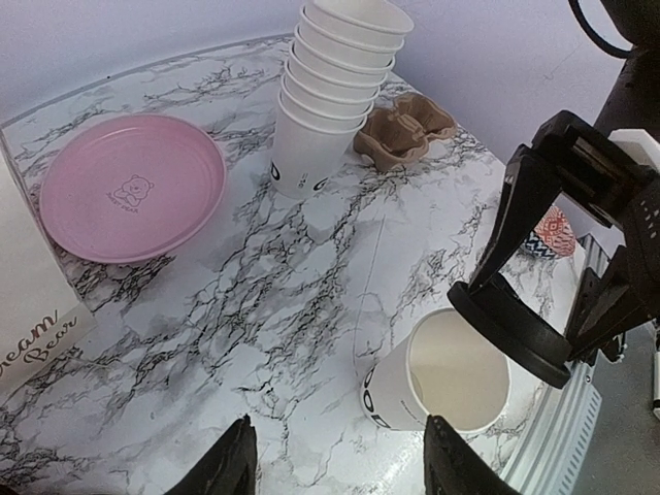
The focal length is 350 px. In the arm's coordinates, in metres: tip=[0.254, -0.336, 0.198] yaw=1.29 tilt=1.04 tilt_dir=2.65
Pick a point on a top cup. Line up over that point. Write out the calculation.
Top cup: pixel (358, 28)
Where the gripper would land: (260, 444)
Gap right in the image ≈ 0.008 m
Gap up in the image ≈ 0.234 m
Image right, in the arm's axes = (cos(yaw), sin(yaw)) = (cos(1.29), sin(1.29)) = (0.277, 0.961)
Image up, in the arm's axes = (-sin(yaw), cos(yaw)) = (-0.961, 0.277)
Move = gap right × image right + gap up × image up = 0.008 × (0.277, 0.961) + 0.234 × (-0.961, 0.277) = (-0.223, 0.073) m
Goal = tip + move = (0.254, -0.336) + (-0.223, 0.073) = (0.031, -0.263) m
Distance to move = √((-0.223)² + 0.073²) = 0.235 m
Lined up already (within 0.02 m)? 0.235 ≥ 0.02, so no
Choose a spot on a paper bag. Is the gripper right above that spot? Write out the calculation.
Paper bag: pixel (44, 319)
Where the gripper would land: (260, 444)
Gap right in the image ≈ -0.168 m
Gap up in the image ≈ 0.055 m
Image right, in the arm's axes = (cos(yaw), sin(yaw)) = (cos(1.29), sin(1.29)) = (0.277, 0.961)
Image up, in the arm's axes = (-sin(yaw), cos(yaw)) = (-0.961, 0.277)
Move = gap right × image right + gap up × image up = -0.168 × (0.277, 0.961) + 0.055 × (-0.961, 0.277) = (-0.099, -0.146) m
Goal = tip + move = (0.254, -0.336) + (-0.099, -0.146) = (0.155, -0.482) m
Distance to move = √((-0.099)² + (-0.146)²) = 0.176 m
Lined up (within 0.02 m)? 0.176 ≥ 0.02, so no
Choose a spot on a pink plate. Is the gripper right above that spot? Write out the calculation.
Pink plate: pixel (136, 185)
Where the gripper would land: (260, 444)
Gap right in the image ≈ -0.158 m
Gap up in the image ≈ 0.229 m
Image right, in the arm's axes = (cos(yaw), sin(yaw)) = (cos(1.29), sin(1.29)) = (0.277, 0.961)
Image up, in the arm's axes = (-sin(yaw), cos(yaw)) = (-0.961, 0.277)
Move = gap right × image right + gap up × image up = -0.158 × (0.277, 0.961) + 0.229 × (-0.961, 0.277) = (-0.264, -0.088) m
Goal = tip + move = (0.254, -0.336) + (-0.264, -0.088) = (-0.010, -0.424) m
Distance to move = √((-0.264)² + (-0.088)²) = 0.278 m
Lined up (within 0.02 m)? 0.278 ≥ 0.02, so no
